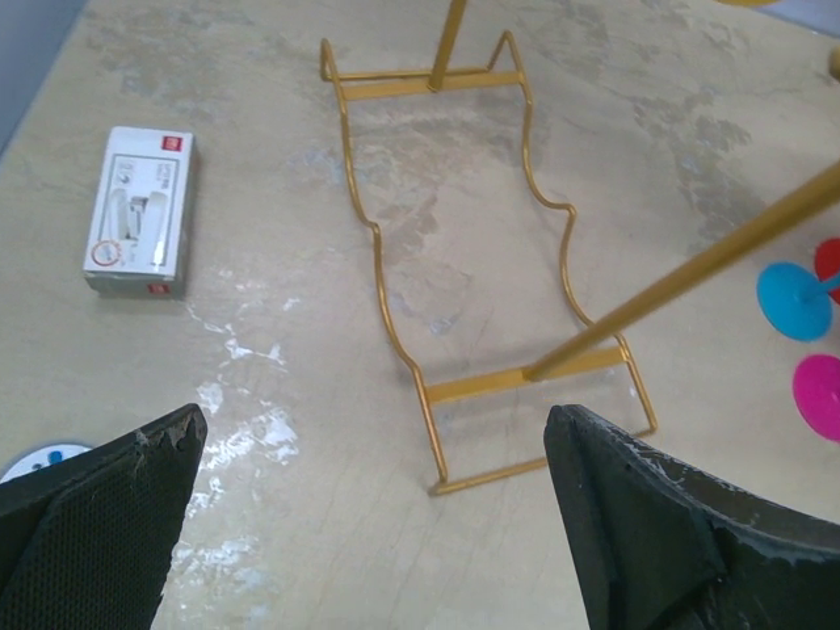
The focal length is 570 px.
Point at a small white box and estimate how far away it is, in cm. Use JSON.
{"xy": [135, 256], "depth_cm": 34.9}
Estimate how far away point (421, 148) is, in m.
0.463
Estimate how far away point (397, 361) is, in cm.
39.8
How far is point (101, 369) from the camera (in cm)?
35.6
